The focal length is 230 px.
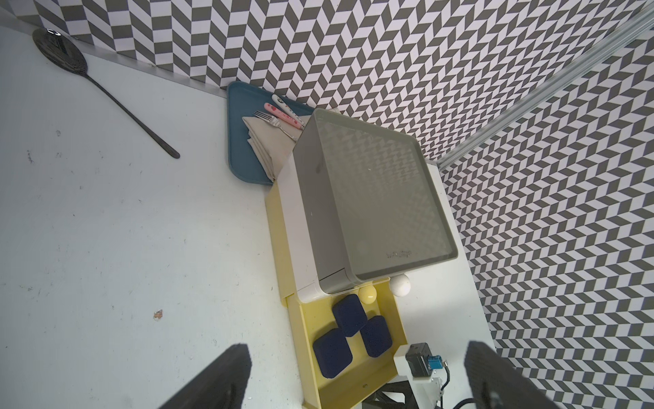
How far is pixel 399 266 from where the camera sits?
27.8 cm

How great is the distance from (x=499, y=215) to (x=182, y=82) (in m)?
0.920

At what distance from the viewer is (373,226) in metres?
0.278

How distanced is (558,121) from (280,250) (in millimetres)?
827

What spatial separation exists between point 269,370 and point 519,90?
90.7cm

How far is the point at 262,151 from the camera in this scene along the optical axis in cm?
44.0

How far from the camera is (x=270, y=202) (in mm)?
403

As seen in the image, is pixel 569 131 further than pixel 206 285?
Yes

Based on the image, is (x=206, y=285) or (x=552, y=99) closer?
(x=206, y=285)

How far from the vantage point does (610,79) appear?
0.575 metres

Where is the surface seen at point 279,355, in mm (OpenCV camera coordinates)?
(-106, 200, 359)

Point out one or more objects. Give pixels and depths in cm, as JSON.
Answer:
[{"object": "black spoon", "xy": [106, 92], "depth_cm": 33.9}, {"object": "dark blue tray", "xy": [240, 141], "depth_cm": 43.7}]

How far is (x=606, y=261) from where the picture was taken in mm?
576

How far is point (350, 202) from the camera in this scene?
0.885 ft

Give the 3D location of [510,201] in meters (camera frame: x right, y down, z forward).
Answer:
(0.533, -0.055, 0.751)

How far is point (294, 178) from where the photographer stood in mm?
320

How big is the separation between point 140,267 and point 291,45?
1.377ft

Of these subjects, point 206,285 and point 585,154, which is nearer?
point 206,285
